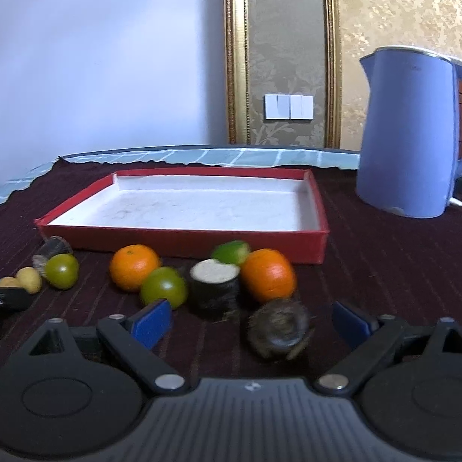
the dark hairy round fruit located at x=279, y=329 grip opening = 4 centimetres.
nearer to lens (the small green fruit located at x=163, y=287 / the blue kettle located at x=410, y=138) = The small green fruit.
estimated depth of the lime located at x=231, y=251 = 21 centimetres.
